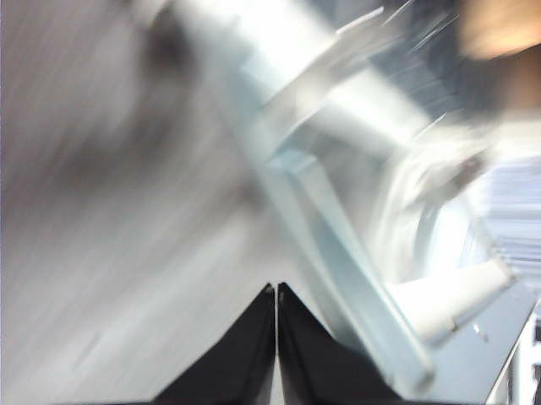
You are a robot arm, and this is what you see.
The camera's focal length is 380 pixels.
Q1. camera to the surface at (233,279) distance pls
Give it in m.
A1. 0.228 metres

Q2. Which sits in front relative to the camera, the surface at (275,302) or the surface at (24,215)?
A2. the surface at (275,302)

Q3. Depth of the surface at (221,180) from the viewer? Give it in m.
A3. 0.216 metres

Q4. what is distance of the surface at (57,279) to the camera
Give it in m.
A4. 0.150 metres

